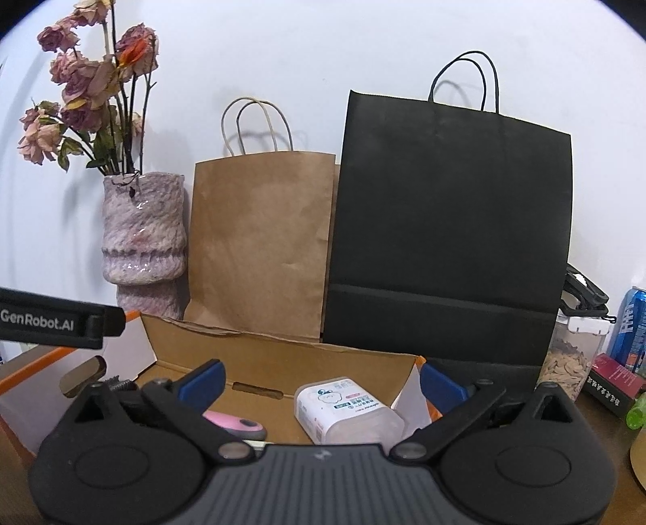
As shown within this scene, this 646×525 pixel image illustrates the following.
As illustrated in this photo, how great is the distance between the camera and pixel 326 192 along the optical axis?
32.9 cm

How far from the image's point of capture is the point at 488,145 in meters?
0.238

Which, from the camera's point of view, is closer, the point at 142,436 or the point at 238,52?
the point at 142,436

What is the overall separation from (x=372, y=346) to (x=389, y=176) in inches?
6.60

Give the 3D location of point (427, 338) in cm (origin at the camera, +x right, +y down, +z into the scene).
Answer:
(10.3, 4.6, 28.5)

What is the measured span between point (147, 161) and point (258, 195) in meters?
0.260

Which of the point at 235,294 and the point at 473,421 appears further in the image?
the point at 235,294

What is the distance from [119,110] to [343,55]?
32.1cm

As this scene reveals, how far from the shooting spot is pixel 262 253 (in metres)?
0.343

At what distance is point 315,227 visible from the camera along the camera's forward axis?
0.334 metres

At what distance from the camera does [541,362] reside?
0.263m

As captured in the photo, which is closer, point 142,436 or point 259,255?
point 142,436

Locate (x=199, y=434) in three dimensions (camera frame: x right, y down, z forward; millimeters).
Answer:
(-29, 33, 60)

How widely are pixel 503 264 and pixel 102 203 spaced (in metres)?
0.670

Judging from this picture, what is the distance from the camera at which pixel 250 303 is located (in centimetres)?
35.4

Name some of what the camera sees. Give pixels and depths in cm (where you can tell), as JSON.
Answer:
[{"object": "brown paper bag", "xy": [259, 242], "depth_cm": 34.4}, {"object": "blue can", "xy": [630, 327]}, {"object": "white label", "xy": [347, 408], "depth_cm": 23.0}, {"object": "black paper bag", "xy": [448, 226], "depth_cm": 26.3}]

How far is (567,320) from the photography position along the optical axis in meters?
0.251

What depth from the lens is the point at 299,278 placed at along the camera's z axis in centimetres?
33.8
